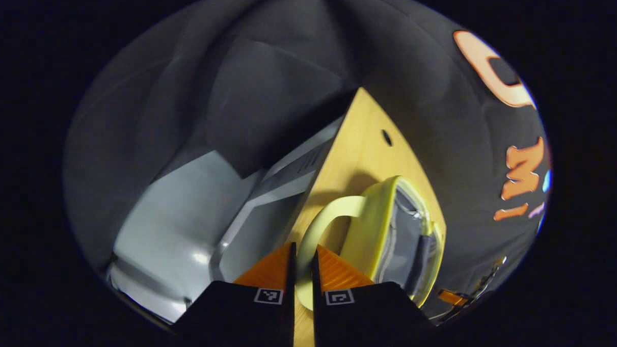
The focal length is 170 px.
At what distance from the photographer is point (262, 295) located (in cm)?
5.9

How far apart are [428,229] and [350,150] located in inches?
9.53

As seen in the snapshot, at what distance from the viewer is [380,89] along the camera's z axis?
0.411 metres

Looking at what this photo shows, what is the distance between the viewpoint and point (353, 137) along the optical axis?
0.982 feet

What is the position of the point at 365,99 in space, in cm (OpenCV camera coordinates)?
(17.2, -25.2, 42.3)

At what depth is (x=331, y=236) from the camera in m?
0.177

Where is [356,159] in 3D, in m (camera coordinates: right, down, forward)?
(0.085, -0.028, 0.277)

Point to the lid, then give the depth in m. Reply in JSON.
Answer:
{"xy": [374, 224], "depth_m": 0.149}

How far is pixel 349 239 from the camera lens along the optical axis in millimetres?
165

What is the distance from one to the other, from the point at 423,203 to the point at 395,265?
0.448ft

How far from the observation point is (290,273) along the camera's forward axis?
0.089 m

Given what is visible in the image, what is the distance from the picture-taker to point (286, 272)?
90mm

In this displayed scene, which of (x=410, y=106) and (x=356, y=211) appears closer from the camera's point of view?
(x=356, y=211)

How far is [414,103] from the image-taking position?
375 mm

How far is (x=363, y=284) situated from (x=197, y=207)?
868mm

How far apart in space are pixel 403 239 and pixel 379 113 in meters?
0.408

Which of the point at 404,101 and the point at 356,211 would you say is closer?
the point at 356,211

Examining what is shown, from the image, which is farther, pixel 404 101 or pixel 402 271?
pixel 404 101
